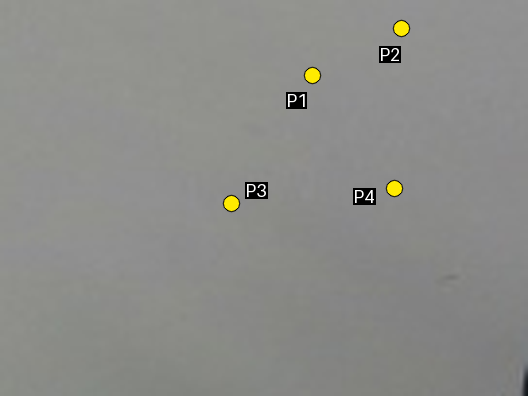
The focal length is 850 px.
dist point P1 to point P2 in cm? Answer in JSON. {"answer_cm": 4.4}
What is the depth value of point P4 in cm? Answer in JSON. {"answer_cm": 27.7}
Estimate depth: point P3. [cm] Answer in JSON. {"answer_cm": 26.6}
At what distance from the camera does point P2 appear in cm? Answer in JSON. {"answer_cm": 33.2}
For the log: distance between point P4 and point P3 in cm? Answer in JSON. {"answer_cm": 5.1}
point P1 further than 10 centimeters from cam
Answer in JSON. {"answer": true}
